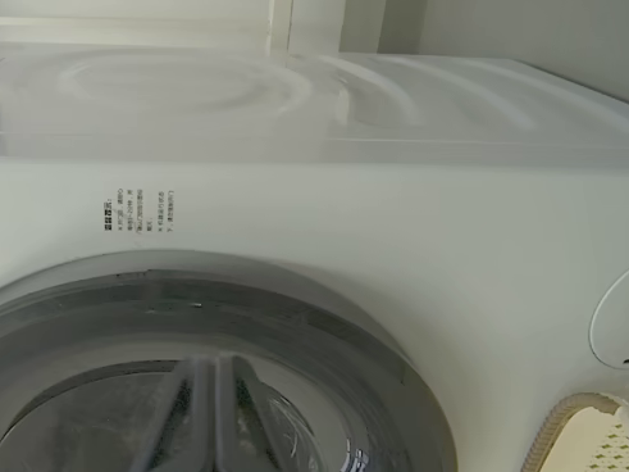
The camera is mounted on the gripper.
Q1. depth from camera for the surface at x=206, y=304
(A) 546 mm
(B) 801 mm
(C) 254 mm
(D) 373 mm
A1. D

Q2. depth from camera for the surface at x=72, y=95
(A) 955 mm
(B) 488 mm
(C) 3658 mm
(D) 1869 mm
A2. B

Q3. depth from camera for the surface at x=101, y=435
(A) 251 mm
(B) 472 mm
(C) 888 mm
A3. B

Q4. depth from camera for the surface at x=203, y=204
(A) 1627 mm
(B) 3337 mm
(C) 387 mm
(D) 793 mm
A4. C

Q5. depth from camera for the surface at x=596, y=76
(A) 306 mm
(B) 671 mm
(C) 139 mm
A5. B

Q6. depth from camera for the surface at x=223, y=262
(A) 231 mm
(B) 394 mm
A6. B

